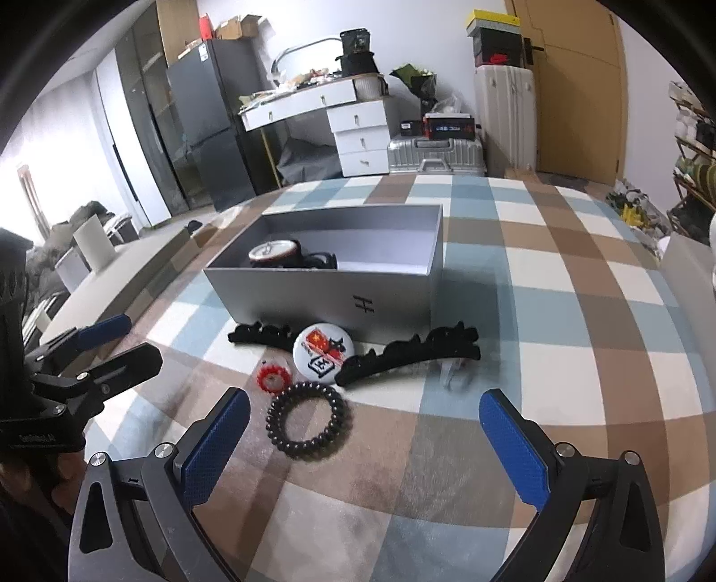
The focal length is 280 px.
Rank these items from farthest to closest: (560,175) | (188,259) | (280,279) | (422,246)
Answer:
(560,175) > (188,259) > (422,246) > (280,279)

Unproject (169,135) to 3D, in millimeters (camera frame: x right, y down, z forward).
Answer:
(-1696, -1514, 1558)

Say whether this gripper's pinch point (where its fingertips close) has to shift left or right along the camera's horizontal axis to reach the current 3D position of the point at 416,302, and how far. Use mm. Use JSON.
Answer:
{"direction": "right", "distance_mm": 28}

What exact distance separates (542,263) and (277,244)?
0.818 ft

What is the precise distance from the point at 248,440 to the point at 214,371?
0.253 feet

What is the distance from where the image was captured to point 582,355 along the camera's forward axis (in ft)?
0.502

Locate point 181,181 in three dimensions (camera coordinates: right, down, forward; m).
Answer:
(-1.700, -1.189, 1.921)

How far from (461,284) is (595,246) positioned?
0.640 ft

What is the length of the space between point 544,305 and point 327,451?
0.642 ft

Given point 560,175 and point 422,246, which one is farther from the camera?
point 560,175

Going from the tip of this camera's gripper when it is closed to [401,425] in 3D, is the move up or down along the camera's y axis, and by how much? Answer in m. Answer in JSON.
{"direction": "down", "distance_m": 0.030}

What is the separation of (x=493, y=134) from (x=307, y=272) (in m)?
1.455

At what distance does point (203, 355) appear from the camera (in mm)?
218

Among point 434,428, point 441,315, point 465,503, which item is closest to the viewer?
point 465,503

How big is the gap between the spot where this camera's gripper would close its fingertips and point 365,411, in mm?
41

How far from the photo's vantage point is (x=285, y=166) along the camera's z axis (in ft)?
5.494

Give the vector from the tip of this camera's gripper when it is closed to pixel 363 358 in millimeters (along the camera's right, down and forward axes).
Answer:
(-3, -6, 46)

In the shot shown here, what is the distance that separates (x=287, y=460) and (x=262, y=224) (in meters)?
0.222

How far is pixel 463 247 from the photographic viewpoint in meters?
0.266

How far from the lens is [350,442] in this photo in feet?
0.485

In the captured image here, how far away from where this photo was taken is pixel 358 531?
0.109 metres

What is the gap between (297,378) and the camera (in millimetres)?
187

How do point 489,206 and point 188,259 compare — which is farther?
point 188,259

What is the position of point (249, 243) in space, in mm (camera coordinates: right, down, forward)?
(-115, -66, 248)

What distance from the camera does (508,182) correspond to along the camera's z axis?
385mm

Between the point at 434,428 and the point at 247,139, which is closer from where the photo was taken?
the point at 434,428

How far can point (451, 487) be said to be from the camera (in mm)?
118
